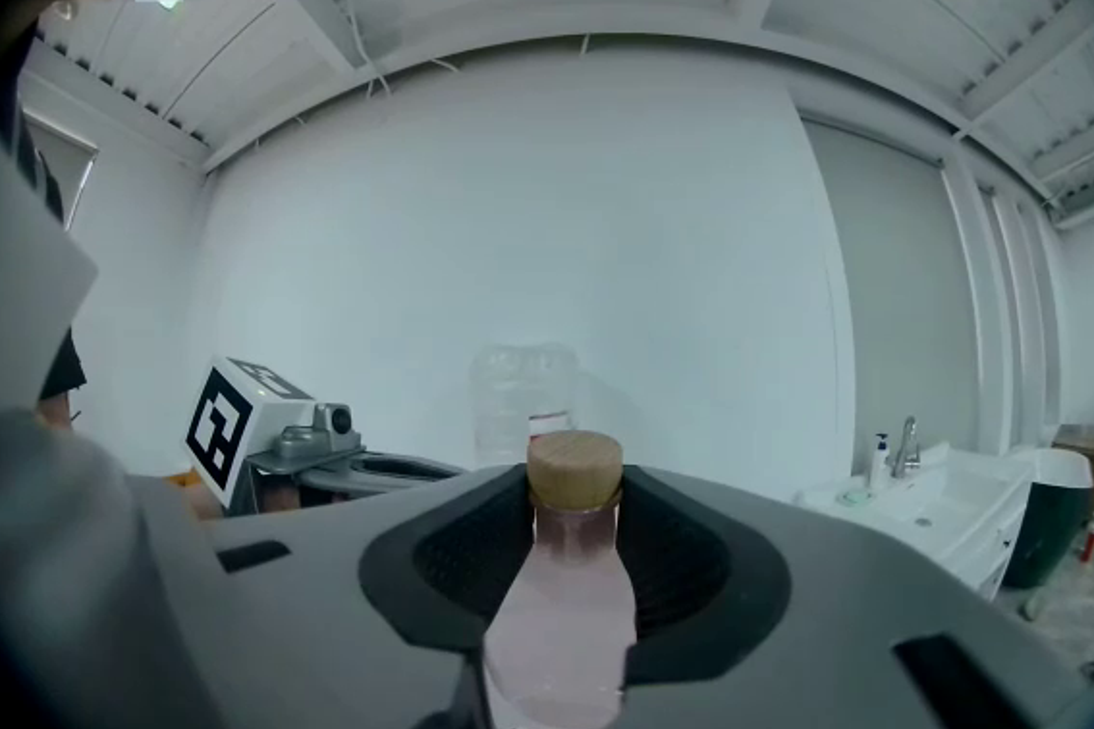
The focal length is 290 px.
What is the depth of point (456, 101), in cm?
104.5
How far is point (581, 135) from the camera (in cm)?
98.3
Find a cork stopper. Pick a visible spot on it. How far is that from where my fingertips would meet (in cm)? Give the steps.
Where the fingertips would meet: pixel (565, 465), depth ≈ 10.7 cm
Cork stopper: pixel (577, 471), depth ≈ 9.0 cm
Ahead = object depth - fingertip depth = 9.0 - 10.7 = -1.7 cm
Right of the fingertips ≈ 0.5 cm
Down from the fingertips ≈ -0.6 cm
Straight-line distance = √(ahead² + right² + down²) = √((-1.7)² + 0.5² + (-0.6)²) = 1.9 cm
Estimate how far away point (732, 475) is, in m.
0.825
